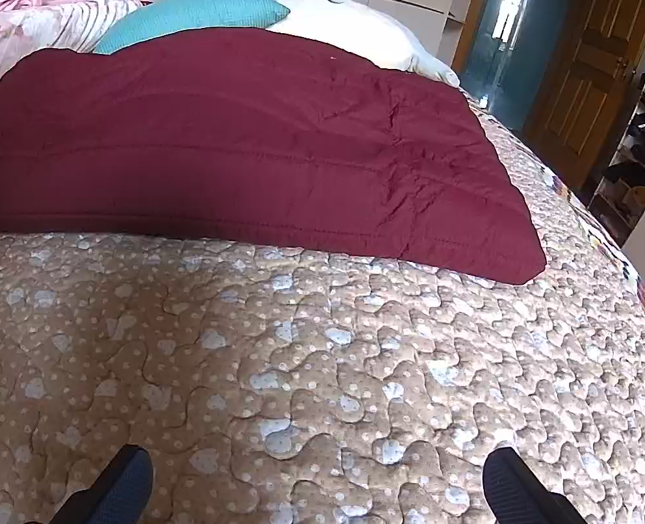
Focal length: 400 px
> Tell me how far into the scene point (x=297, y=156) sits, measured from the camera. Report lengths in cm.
approximately 22.5 cm
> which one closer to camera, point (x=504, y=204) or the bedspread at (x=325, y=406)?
the bedspread at (x=325, y=406)
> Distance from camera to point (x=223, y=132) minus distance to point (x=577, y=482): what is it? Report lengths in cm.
approximately 6.7 cm
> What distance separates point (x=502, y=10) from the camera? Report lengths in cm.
approximately 243.5 cm
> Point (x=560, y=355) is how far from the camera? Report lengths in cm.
approximately 23.0 cm
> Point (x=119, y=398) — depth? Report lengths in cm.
approximately 15.5 cm
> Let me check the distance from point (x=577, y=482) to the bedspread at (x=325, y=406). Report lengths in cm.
approximately 14.3 cm
